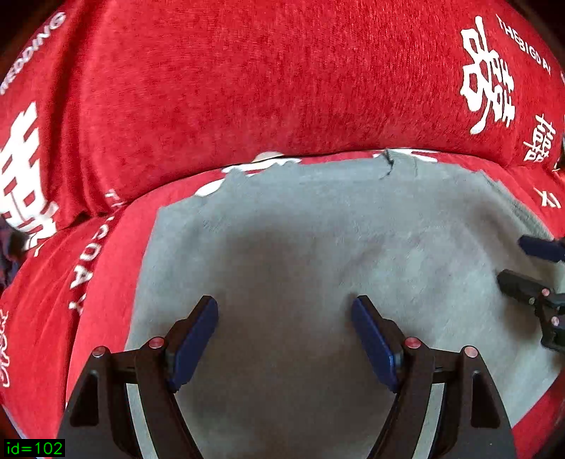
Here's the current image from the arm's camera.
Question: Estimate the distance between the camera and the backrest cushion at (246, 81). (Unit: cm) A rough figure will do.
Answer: 16

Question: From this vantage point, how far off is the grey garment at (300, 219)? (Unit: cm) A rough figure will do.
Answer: 18

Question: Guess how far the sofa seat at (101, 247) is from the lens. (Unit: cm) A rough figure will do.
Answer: 23

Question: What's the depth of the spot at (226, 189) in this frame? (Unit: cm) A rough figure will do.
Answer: 21

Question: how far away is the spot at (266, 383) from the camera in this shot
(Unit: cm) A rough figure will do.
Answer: 9

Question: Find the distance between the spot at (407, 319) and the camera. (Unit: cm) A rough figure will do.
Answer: 11

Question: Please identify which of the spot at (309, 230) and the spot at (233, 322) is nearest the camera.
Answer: spot at (233, 322)

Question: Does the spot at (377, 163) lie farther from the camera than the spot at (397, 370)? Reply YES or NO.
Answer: YES

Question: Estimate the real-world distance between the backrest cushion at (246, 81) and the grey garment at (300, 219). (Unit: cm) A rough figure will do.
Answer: 14

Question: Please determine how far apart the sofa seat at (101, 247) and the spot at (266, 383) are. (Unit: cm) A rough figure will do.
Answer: 29

